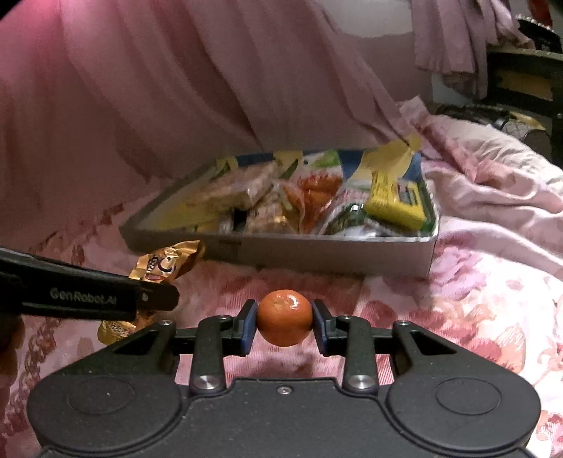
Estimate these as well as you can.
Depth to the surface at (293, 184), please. ~0.282 m.
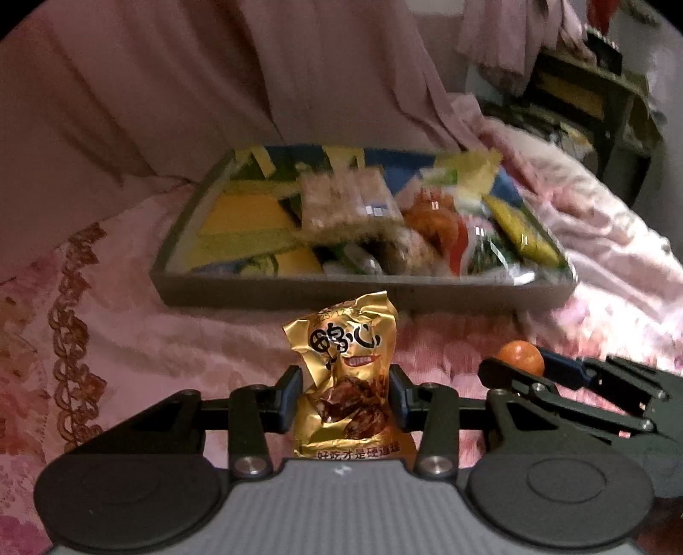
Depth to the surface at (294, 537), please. ~0.040 m.
